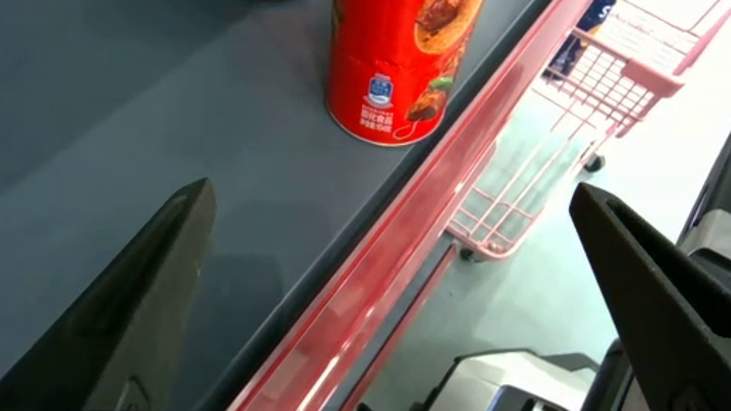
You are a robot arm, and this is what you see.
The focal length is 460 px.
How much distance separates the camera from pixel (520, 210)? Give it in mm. roughly 1288 mm
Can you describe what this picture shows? A gripper's dark fingers frame a gray shelf with a red edge strip and a red canister on it, while a pink wire cart stands on the pale floor beyond.
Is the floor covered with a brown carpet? No, it isn't
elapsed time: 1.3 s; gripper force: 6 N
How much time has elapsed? The elapsed time is 1.3 s.
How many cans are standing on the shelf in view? One can
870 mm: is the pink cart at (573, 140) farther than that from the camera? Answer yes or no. yes
